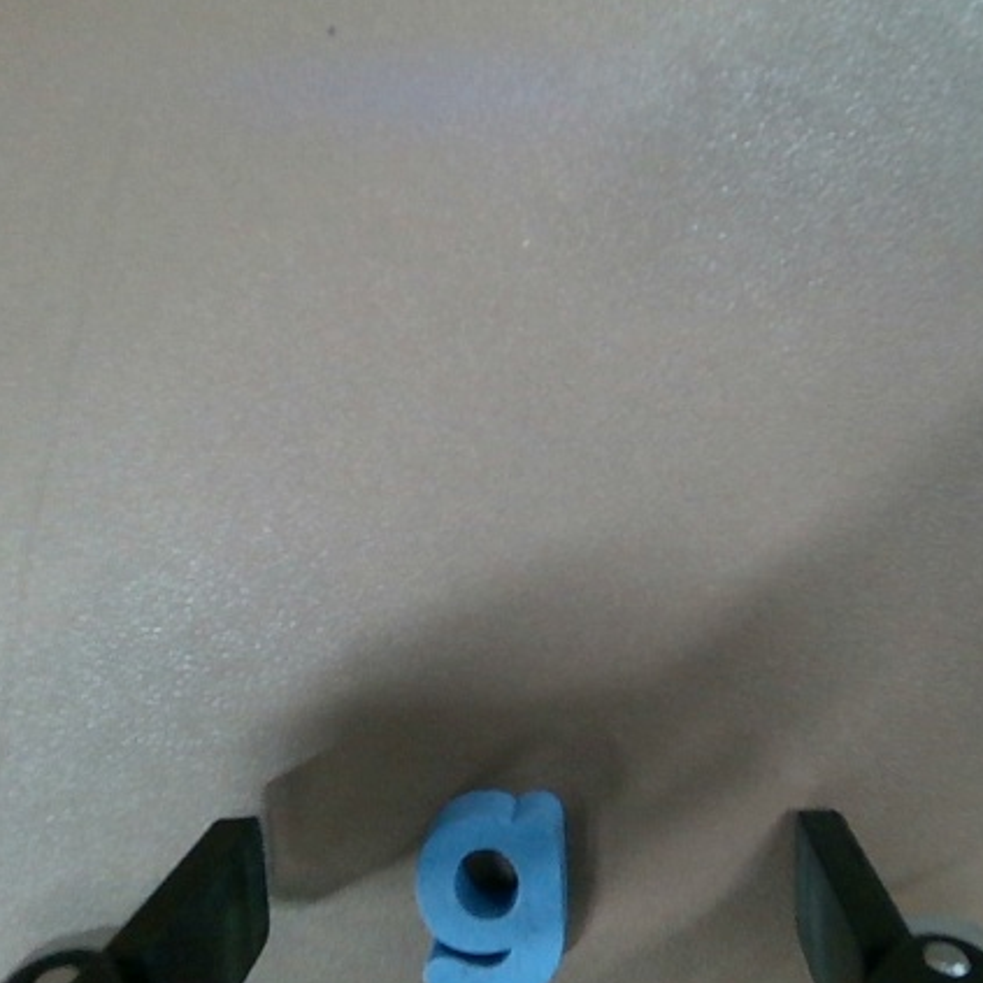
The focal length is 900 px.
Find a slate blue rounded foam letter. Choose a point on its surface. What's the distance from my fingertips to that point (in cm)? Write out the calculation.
Where the fingertips would meet: pixel (531, 826), depth ≈ 16.4 cm
Slate blue rounded foam letter: pixel (500, 935), depth ≈ 14.4 cm
Forward = object depth − fingertip depth = 14.4 − 16.4 = -2.0 cm
Right of the fingertips ≈ -0.4 cm
Down from the fingertips ≈ 1.1 cm
Total distance = √(forward² + right² + down²) = √((-2.0)² + (-0.4)² + 1.1²) = 2.3 cm
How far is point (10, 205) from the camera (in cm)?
14.3
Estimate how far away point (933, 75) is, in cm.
13.5
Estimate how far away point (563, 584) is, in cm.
14.6
